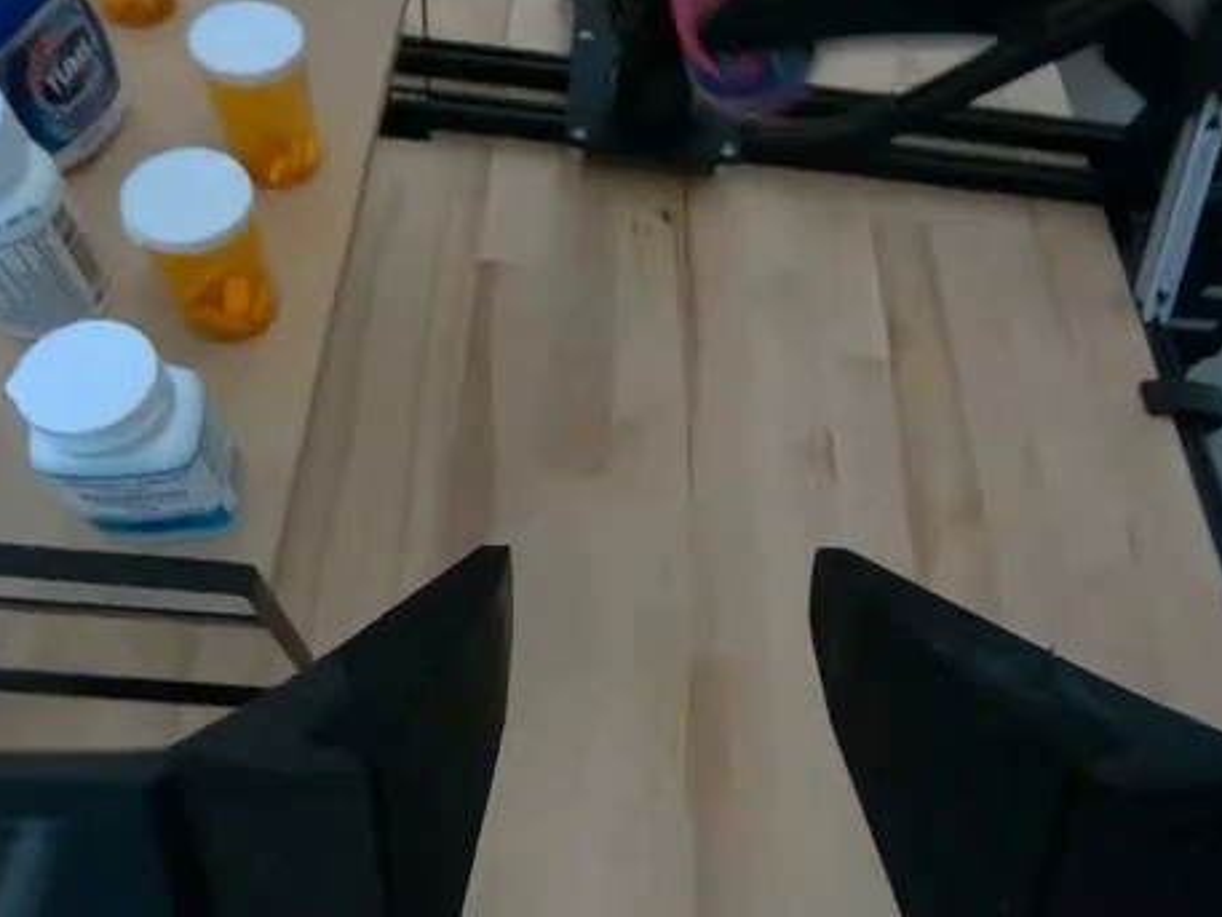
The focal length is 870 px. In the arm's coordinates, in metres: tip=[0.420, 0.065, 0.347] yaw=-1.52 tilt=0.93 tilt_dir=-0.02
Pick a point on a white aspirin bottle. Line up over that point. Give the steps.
White aspirin bottle: pixel (129, 450)
Spot straight below the gripper: (556, 895)
Offset right in the picture: about -0.139 m
Offset up in the picture: about 0.095 m
Picture right, in the arm's axes = (cos(yaw), sin(yaw)) = (cos(-1.52), sin(-1.52)) = (0.051, -0.999)
Picture up, in the arm's axes = (-sin(yaw), cos(yaw)) = (0.999, 0.051)
Move = offset right * picture right + offset up * picture up = -0.139 * (0.051, -0.999) + 0.095 * (0.999, 0.051) = (0.088, 0.144) m
Target = tip + move = (0.420, 0.065) + (0.088, 0.144) = (0.508, 0.209) m
Length of the move = sqrt(0.088^2 + 0.144^2) = 0.169 m
Already lined up (within 0.02 m)? 0.169 >= 0.02, so no
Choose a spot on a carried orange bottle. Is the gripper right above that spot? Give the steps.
Carried orange bottle: pixel (250, 33)
Spot straight below the gripper: (556, 895)
Offset right in the picture: about -0.141 m
Offset up in the picture: about 0.284 m
Picture right, in the arm's axes = (cos(yaw), sin(yaw)) = (cos(-1.52), sin(-1.52)) = (0.051, -0.999)
Picture up, in the arm's axes = (-sin(yaw), cos(yaw)) = (0.999, 0.051)
Move = offset right * picture right + offset up * picture up = -0.141 * (0.051, -0.999) + 0.284 * (0.999, 0.051) = (0.277, 0.155) m
Target = tip + move = (0.420, 0.065) + (0.277, 0.155) = (0.697, 0.220) m
Length of the move = sqrt(0.277^2 + 0.155^2) = 0.317 m
Lined up (within 0.02 m)? 0.317 >= 0.02, so no
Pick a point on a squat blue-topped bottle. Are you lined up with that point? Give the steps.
Squat blue-topped bottle: pixel (6, 20)
Spot straight below the gripper: (556, 895)
Offset right in the picture: about -0.224 m
Offset up in the picture: about 0.265 m
Picture right, in the arm's axes = (cos(yaw), sin(yaw)) = (cos(-1.52), sin(-1.52)) = (0.051, -0.999)
Picture up, in the arm's axes = (-sin(yaw), cos(yaw)) = (0.999, 0.051)
Move = offset right * picture right + offset up * picture up = -0.224 * (0.051, -0.999) + 0.265 * (0.999, 0.051) = (0.253, 0.237) m
Target = tip + move = (0.420, 0.065) + (0.253, 0.237) = (0.673, 0.302) m
Length of the move = sqrt(0.253^2 + 0.237^2) = 0.347 m
Lined up (within 0.02 m)? 0.347 >= 0.02, so no
